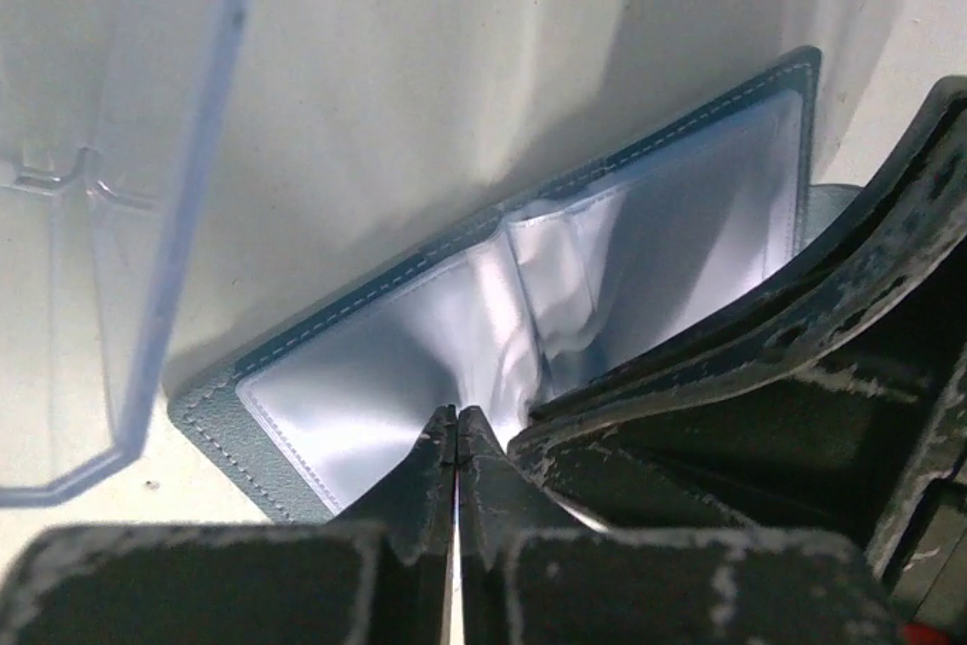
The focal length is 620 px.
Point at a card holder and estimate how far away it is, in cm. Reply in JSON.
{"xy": [587, 266], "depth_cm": 14.9}
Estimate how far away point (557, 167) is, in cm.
13.2
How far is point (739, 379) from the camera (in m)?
0.109
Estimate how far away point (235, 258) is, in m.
0.110
